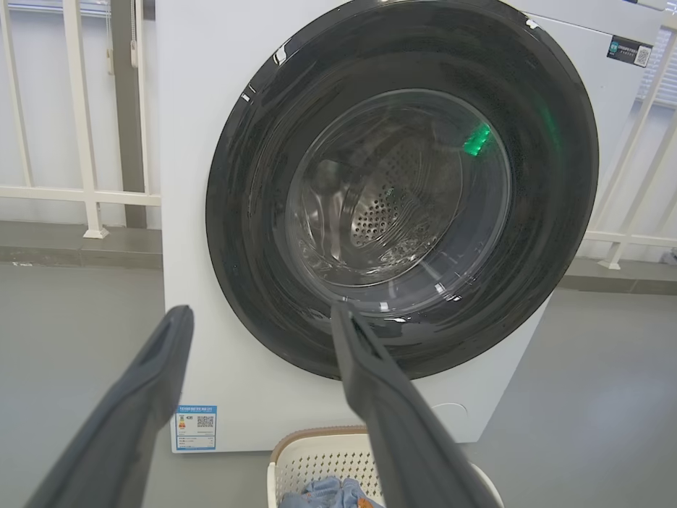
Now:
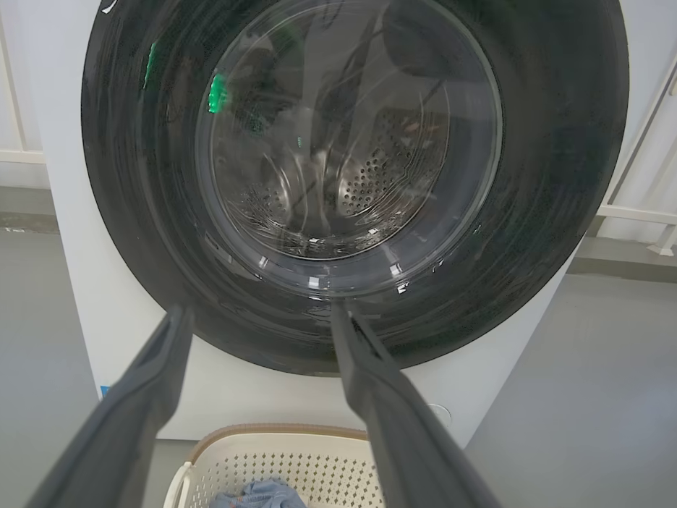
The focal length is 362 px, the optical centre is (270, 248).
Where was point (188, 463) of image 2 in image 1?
[272, 463]
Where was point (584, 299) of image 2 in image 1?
[548, 310]
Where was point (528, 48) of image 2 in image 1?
[532, 132]
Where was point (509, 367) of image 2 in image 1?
[512, 367]
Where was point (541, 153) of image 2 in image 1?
[540, 203]
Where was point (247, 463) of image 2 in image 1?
[309, 464]
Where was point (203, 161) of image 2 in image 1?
[289, 210]
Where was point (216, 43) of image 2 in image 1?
[313, 124]
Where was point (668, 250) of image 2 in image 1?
[616, 265]
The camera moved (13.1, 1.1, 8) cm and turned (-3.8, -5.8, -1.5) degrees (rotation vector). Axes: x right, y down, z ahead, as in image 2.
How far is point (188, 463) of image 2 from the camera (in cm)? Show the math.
In image 1: (272, 463)
Lens distortion: small
Corrected for the turn = (272, 463) rotated by (3.8, 5.8, 1.5) degrees = (303, 433)
Disparity in x = 303 - 188 = 115 px
Pixels from centre = 303 - 270 = 33 px
Depth = (focal length * move right - pixels from centre * move ahead) / disparity = (362 * 13.1 - 33 * 8) / 115 = (4742.2 - 264) / 115 = 4478.2 / 115 = 38.9 cm
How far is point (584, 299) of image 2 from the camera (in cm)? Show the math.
In image 1: (548, 310)
Lens distortion: too large to triangulate
Depth: about 100.8 cm
